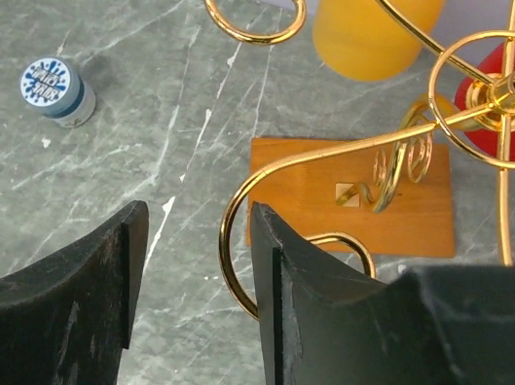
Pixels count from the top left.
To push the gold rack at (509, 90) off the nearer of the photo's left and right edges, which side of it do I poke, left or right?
Left
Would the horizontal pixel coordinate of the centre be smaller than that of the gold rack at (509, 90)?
Yes
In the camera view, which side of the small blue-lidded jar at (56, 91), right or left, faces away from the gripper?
Left
